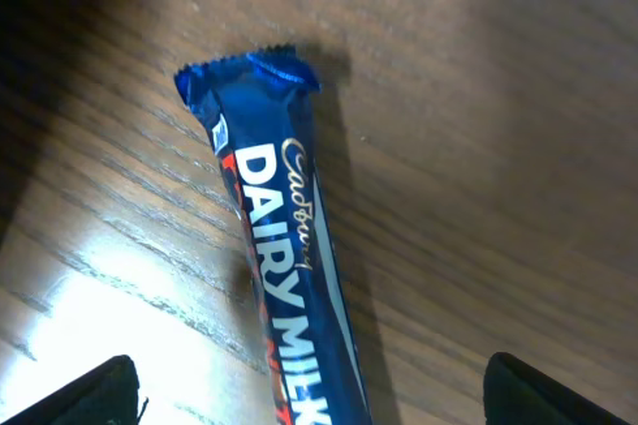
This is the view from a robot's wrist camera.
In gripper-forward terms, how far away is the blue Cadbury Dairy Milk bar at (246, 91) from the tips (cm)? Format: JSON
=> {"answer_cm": 3.8}
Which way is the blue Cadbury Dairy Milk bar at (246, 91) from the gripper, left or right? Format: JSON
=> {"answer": "left"}
